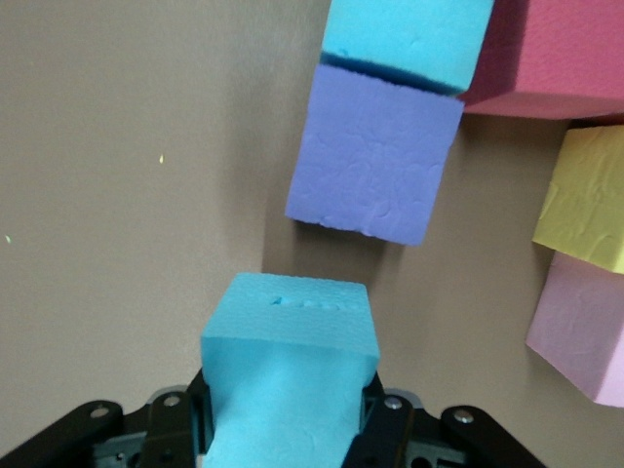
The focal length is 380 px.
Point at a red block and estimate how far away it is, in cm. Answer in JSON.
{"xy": [551, 60], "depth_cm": 14.4}
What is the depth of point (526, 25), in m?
0.141
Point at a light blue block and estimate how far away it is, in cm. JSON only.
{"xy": [291, 350], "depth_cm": 11.9}
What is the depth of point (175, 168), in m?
0.201
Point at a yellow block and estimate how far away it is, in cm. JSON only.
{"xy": [581, 218], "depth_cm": 18.3}
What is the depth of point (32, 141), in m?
0.195
